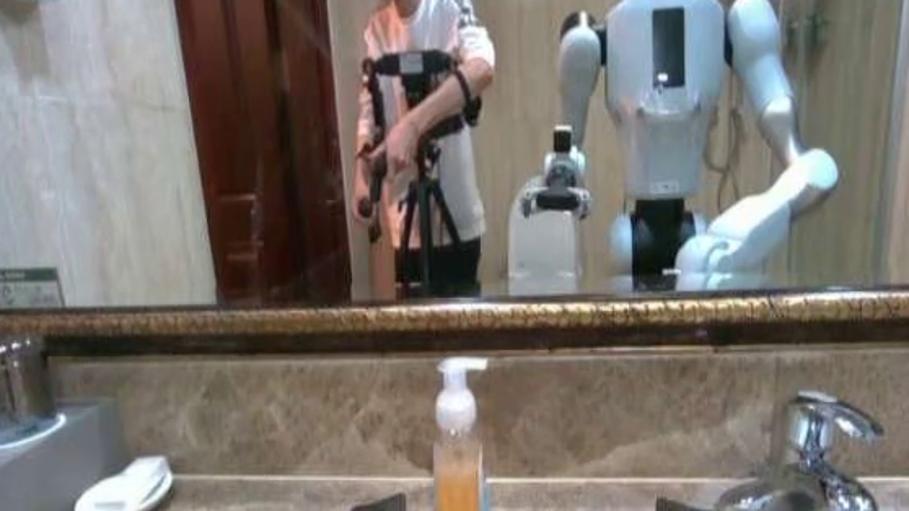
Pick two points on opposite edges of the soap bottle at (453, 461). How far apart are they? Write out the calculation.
Physical size ≈ 4.7 cm
Edges: (434, 461), (481, 461)
Apparent size = 481 − 434 = 47 px
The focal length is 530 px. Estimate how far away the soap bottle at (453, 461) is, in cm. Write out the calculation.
Depth = focal length × physical size ÷ apparent size = 530 × 4.7 ÷ 47 = 53.0 cm
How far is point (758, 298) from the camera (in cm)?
57.1
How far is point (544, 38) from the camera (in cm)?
260.9
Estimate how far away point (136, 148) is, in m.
1.012
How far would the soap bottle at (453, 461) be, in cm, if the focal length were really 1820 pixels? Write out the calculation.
Depth = focal length × physical size ÷ apparent size = 1820 × 4.7 ÷ 47 = 182.0 cm
